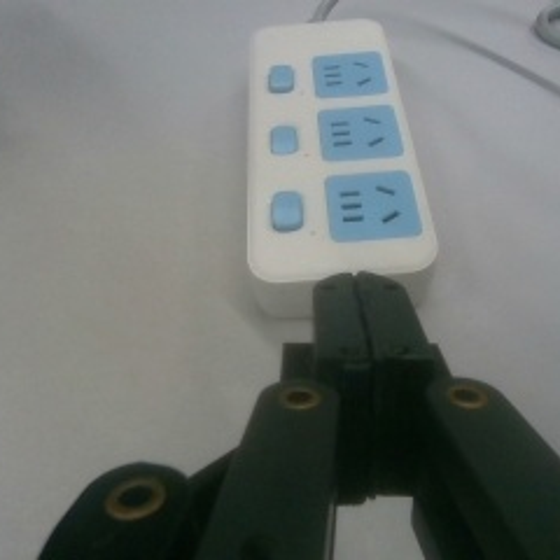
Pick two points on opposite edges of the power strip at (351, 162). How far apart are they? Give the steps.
Physical span: about 6.8 cm
Edges: (251, 176), (413, 155)
Apparent span = sqrt((413 - 251)^2 + (176 - 155)^2) = 163 px
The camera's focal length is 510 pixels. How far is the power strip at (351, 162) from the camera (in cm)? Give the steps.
Depth = focal length * physical span / apparent span = 510 * 6.8 / 163 = 21.3 cm
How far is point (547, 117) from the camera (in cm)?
26.4
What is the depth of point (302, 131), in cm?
22.3
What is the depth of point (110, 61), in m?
0.308
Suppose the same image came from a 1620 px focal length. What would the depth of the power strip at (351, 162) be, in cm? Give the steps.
Depth = focal length * physical span / apparent span = 1620 * 6.8 / 163 = 67.6 cm
